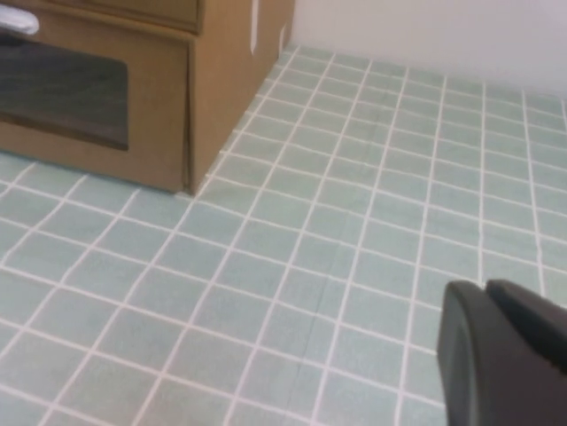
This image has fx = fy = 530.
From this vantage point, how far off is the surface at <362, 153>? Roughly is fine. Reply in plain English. Seen from the camera, the surface at <362, 153> lies at a depth of 24 inches.
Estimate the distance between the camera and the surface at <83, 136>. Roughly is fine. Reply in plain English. The range from the camera to the surface at <83, 136> is 19 inches.
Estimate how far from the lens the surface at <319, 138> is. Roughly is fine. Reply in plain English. The image puts the surface at <319, 138> at a depth of 24 inches.
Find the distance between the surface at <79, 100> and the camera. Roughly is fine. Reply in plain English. The range from the camera to the surface at <79, 100> is 18 inches.
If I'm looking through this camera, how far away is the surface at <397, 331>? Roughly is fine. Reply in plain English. The surface at <397, 331> has a depth from the camera of 16 inches.
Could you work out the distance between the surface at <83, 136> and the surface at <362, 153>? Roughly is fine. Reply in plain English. A straight line from the surface at <83, 136> to the surface at <362, 153> would be 12 inches long.
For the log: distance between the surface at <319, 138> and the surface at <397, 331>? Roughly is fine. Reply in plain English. The segment joining the surface at <319, 138> and the surface at <397, 331> has a length of 11 inches.
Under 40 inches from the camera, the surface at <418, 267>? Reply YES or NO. YES
